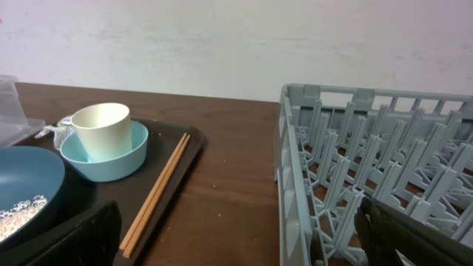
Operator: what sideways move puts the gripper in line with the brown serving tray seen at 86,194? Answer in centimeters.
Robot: 20.1 to the left
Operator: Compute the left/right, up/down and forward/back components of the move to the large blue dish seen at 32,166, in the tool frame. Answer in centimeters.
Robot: 27.8 to the left, 10.7 down and 20.2 forward
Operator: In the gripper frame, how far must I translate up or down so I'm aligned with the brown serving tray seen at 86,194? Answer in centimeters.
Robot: 13.9 down
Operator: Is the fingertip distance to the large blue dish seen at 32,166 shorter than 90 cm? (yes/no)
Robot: Yes
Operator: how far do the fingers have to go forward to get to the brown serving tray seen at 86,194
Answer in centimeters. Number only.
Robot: 18.4
